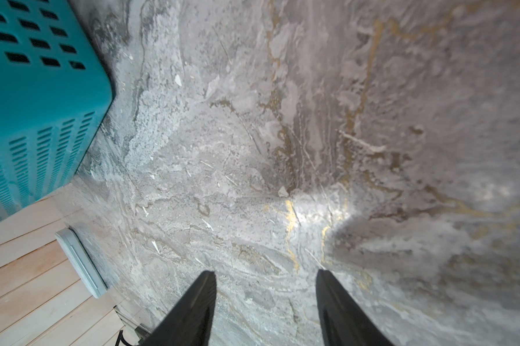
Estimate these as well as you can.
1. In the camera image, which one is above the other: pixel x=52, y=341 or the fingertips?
The fingertips.
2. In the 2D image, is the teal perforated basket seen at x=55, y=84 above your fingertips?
Yes.
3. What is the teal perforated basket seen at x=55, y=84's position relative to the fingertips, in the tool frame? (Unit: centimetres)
13.6 centimeters left, then 7.9 centimeters up, then 6.8 centimeters forward.
